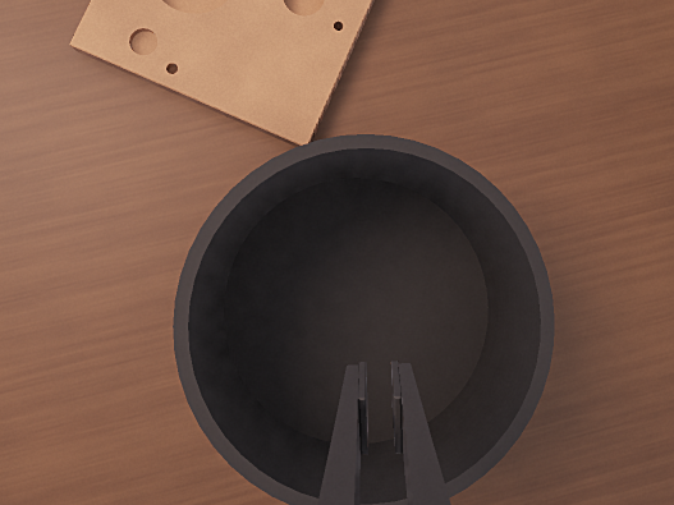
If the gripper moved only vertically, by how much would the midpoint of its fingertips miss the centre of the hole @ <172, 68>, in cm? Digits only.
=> 14.0
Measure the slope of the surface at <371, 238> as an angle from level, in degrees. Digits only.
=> 0
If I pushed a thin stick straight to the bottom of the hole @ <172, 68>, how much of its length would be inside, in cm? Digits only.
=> 0.4
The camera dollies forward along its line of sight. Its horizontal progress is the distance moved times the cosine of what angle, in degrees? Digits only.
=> 88
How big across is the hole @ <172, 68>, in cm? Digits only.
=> 0.5
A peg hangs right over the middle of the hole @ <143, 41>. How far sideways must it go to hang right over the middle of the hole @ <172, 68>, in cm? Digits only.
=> 1.7
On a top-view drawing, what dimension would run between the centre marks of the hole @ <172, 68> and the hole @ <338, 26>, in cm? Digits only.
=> 7.5
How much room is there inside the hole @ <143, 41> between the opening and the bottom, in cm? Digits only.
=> 0.3
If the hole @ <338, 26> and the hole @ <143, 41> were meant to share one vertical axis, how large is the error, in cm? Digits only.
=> 8.4
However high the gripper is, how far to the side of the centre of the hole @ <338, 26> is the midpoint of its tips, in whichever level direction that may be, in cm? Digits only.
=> 13.6
